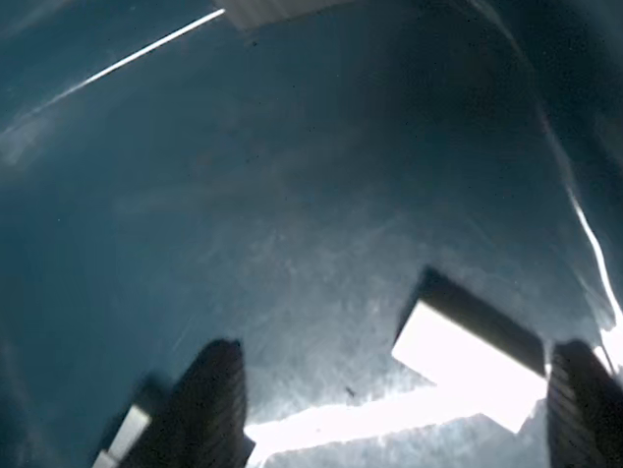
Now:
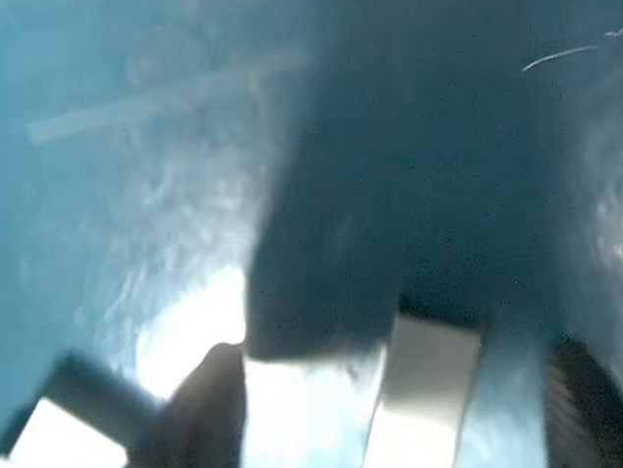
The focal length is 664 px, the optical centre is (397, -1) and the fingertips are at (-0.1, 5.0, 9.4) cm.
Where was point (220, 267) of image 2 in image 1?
[256, 308]
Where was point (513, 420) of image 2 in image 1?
[484, 428]
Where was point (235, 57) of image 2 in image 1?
[263, 154]
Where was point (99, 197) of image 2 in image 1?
[170, 255]
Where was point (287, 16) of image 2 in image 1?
[296, 124]
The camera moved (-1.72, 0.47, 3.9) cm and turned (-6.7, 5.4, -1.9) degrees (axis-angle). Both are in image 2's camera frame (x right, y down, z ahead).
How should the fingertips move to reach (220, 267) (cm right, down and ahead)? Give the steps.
Match in image 1: (256, 308)
Lens distortion: small, but non-square pixels can throw off triangulation
Depth ~ 9.5 cm
Right of the camera ~ -2.5 cm
Down from the camera ~ 3.6 cm
Offset = (right, down, depth) - fingertips = (-2.5, 3.6, 9.5) - (-0.1, 5.0, 9.4) = (-2.4, -1.4, 0.1) cm
Would closing now pinch that exact spot? maybe
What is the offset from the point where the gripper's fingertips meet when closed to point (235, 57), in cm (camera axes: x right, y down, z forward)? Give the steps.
Match in image 1: (263, 154)
Lens distortion: small
Without the rotation = (263, 154) rotated by (6.7, -5.4, 1.9) degrees = (196, 71)
Shift in x = 196 - 235 = -39 px
Pixels from centre = 196 - 397 = -201 px
Depth = (focal length * move right - pixels from centre * move ahead) / shift = (664 * (-1.72) - (-201) * 3.9) / (-39) = (-1142.08 - (-783.9)) / (-39) = -358.18 / (-39) = 9.2 cm
Right of the camera = (x - centre x) * depth / focal length = (235 - 397) * 9.2 / 664 = -2.2 cm
Down from the camera = (y - centre y) * depth / focal length = (57 - (-1)) * 9.2 / 664 = 0.8 cm
Offset = (right, down, depth) - fingertips = (-2.2, 0.8, 9.2) - (-0.1, 5.0, 9.4) = (-2.1, -4.2, -0.2) cm
Would closing now pinch that exact spot? no
